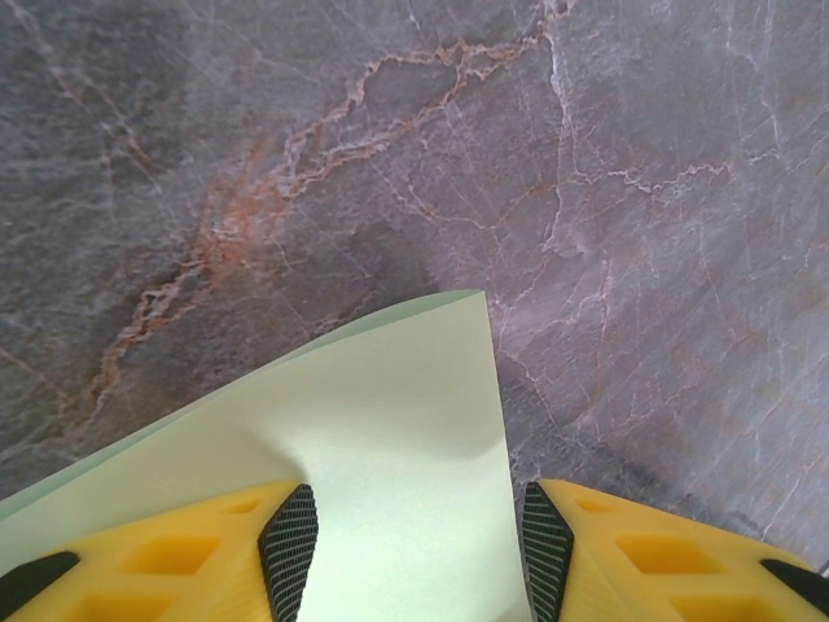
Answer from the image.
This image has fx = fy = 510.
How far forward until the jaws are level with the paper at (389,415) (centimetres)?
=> approximately 0.7 cm
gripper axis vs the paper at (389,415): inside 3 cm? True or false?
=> true
